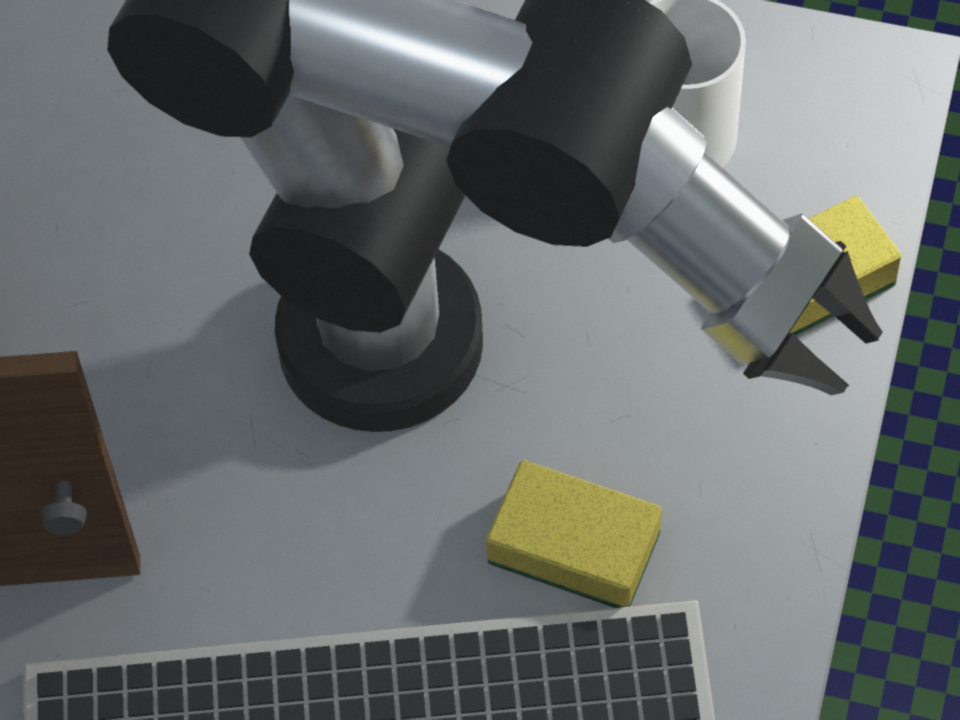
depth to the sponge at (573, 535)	176 cm.
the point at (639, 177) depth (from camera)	157 cm.
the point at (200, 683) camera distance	174 cm.
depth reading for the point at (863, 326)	164 cm.
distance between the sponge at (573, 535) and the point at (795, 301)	24 cm.
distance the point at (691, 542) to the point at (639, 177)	33 cm.
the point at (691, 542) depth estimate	180 cm.
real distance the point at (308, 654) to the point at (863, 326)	41 cm.
